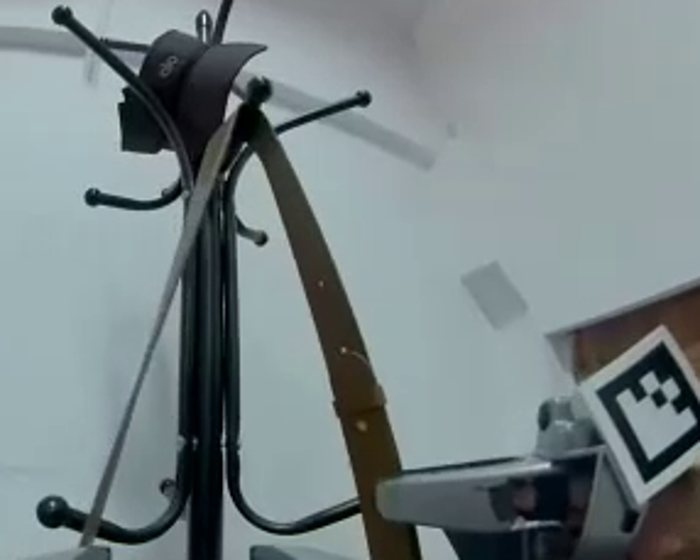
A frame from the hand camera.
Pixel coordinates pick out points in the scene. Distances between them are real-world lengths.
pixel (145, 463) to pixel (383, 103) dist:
156 cm
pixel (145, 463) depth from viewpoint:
51 cm
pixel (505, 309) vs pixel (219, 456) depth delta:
113 cm
